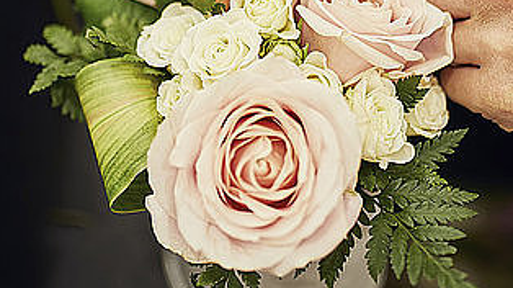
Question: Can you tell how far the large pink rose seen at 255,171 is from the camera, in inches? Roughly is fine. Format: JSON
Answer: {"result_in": 17}

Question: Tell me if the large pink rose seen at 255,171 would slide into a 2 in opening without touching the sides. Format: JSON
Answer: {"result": false}

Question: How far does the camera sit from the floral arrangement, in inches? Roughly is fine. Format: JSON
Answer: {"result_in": 17}

